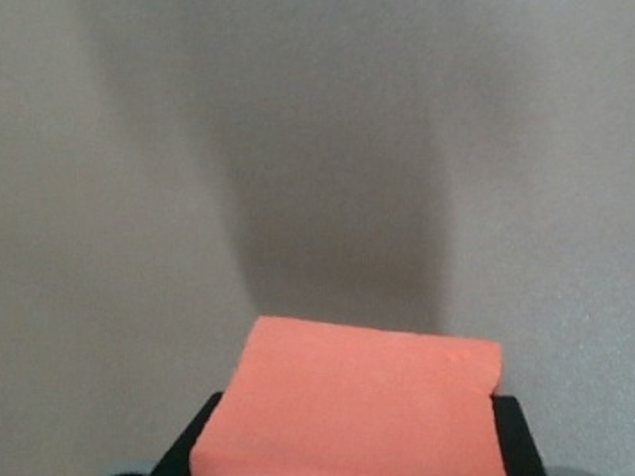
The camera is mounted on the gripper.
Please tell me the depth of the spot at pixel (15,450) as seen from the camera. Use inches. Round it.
12 in.
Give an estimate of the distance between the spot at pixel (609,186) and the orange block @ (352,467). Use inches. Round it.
6 in.
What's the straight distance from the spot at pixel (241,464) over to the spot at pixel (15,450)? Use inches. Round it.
8 in.
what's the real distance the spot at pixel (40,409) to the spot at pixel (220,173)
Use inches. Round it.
5 in.
